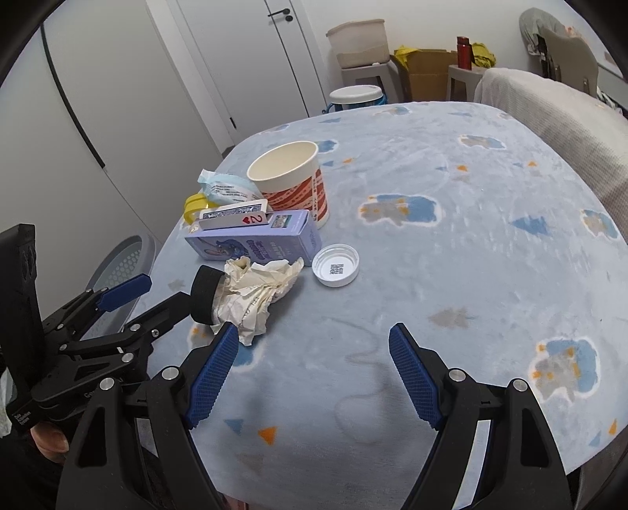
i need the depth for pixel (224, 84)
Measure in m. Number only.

1.391

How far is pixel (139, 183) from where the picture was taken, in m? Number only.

0.566

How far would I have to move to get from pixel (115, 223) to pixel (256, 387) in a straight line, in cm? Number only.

63.9

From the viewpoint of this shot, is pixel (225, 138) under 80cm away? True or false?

false

